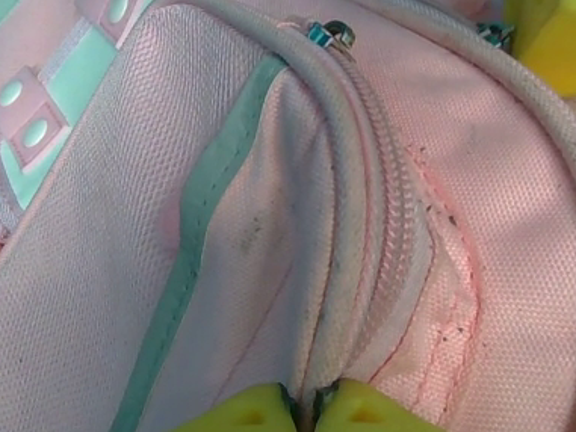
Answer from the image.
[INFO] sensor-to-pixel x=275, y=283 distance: 107mm
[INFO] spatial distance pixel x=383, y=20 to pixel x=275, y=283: 73mm
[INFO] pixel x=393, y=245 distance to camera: 95mm
